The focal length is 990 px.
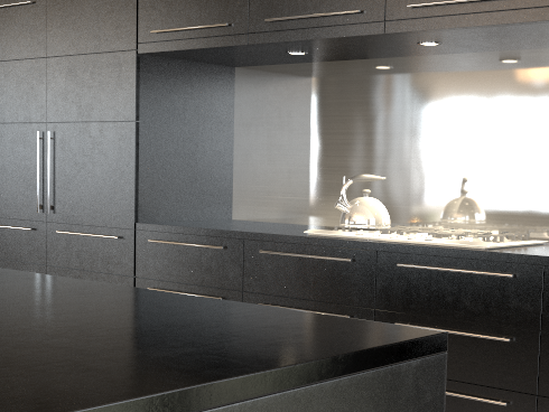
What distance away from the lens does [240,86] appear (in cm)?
533

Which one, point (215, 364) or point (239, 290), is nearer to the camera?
point (215, 364)

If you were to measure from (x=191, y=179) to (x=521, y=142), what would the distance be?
173 centimetres

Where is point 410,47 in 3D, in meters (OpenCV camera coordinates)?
(0.59, -0.68, 4.31)

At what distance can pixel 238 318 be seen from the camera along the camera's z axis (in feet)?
5.26

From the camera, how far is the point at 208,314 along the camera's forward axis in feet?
5.40

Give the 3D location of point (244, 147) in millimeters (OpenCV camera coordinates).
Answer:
(-158, -311, 5321)

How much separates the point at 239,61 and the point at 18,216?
154 cm

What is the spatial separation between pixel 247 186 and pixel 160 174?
54 centimetres

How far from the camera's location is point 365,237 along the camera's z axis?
4082mm

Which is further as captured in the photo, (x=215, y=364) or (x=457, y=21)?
(x=457, y=21)

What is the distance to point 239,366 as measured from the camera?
1.21m

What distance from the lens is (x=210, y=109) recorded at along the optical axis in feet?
17.1

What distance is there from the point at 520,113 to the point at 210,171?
171cm

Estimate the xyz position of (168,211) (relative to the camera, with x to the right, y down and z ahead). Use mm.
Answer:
(-536, 28, 5026)

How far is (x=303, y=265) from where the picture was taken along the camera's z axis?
13.7ft

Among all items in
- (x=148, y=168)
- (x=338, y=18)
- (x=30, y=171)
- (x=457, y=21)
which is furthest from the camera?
(x=30, y=171)

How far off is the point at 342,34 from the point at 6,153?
2.36m

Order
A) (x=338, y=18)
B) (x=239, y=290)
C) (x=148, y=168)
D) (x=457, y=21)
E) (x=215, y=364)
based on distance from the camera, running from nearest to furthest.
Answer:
(x=215, y=364)
(x=457, y=21)
(x=338, y=18)
(x=239, y=290)
(x=148, y=168)

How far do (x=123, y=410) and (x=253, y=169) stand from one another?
14.0 ft

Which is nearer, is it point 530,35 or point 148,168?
point 530,35

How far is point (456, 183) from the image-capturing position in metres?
4.48

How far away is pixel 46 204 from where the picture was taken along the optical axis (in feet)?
17.5
